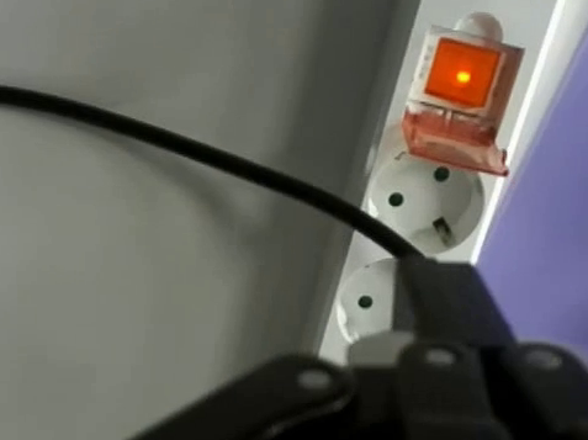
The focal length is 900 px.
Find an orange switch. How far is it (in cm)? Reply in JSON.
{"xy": [462, 72], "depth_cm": 30.0}
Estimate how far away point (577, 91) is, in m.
0.340
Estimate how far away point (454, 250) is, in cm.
31.9
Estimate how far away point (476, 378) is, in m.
0.123
